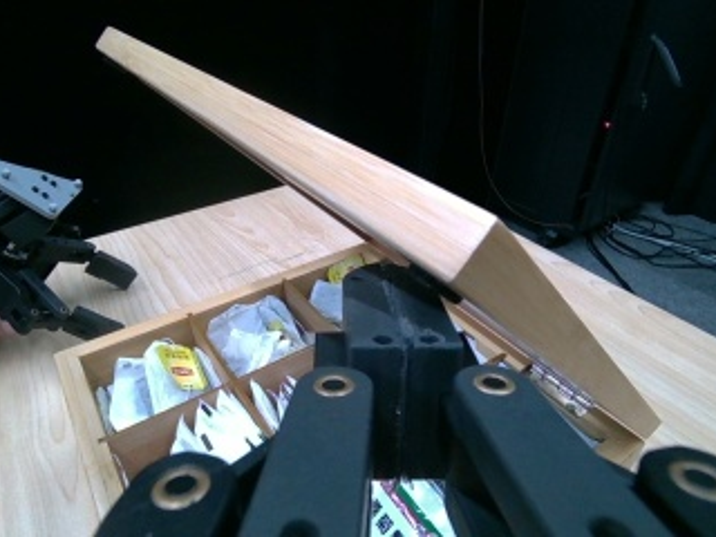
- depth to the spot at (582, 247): 6.0 ft
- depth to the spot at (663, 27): 4.8 ft
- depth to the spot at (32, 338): 1.3 ft
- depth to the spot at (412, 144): 5.0 ft
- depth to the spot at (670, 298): 5.2 ft
